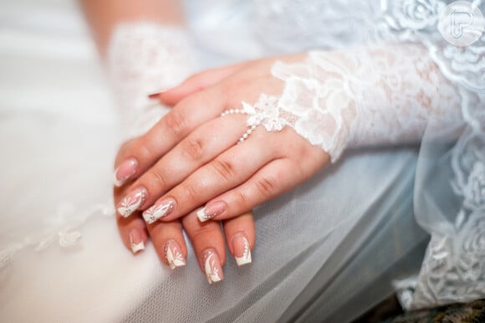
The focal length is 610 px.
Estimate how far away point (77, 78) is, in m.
0.477
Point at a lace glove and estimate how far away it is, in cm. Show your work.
Position in the image: (359, 97)
Endpoints: (244, 105), (458, 92)
Apparent span = sqrt((458 - 244)^2 + (105 - 92)^2) = 214 px
Real span ≈ 13.0 cm
Depth = focal length * real span / apparent span = 610 * 13.0 / 214 = 37.1 cm
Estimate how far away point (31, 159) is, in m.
0.412
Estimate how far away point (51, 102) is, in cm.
45.3
